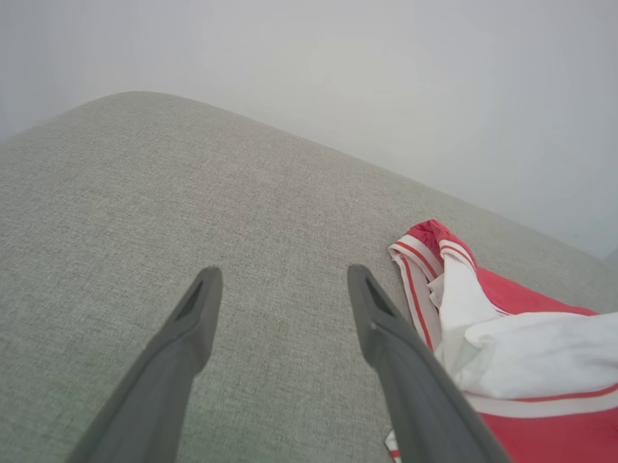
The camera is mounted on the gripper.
the point at [49, 397] z distance from camera - 13.5 cm
estimated depth of the point at [20, 380] - 13.5 cm
more distant: the point at [154, 159] or the point at [280, 417] - the point at [154, 159]
sensor-to-point at [149, 101] distance - 36.1 cm
the point at [298, 179] depth from viewpoint - 30.1 cm
